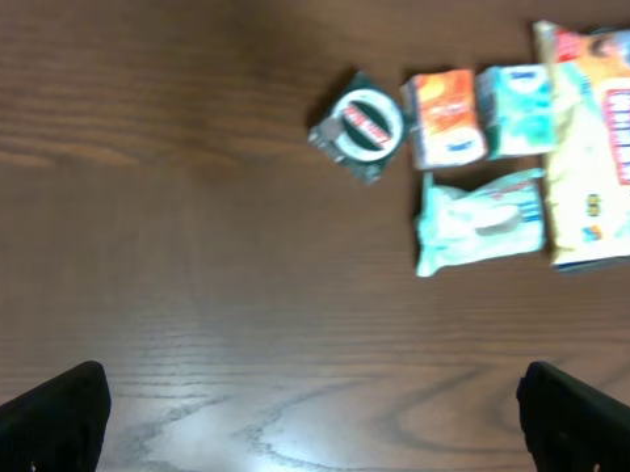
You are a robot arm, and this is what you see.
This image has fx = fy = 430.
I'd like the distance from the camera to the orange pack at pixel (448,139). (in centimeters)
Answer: 33.4
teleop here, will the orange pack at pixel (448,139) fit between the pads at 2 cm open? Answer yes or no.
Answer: No.
